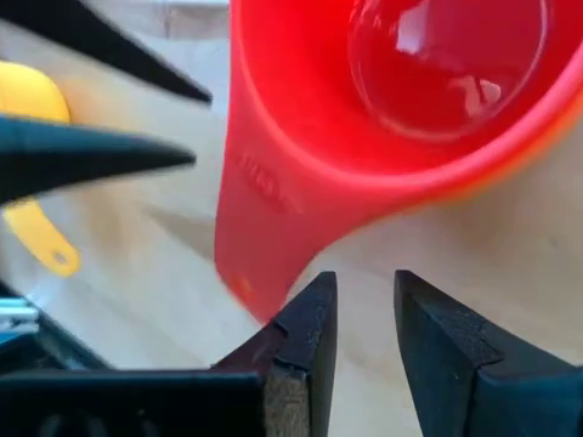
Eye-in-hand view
- Say whether the red cup located at 326,171 is less than 3 inches from the pincer tips.
= Yes
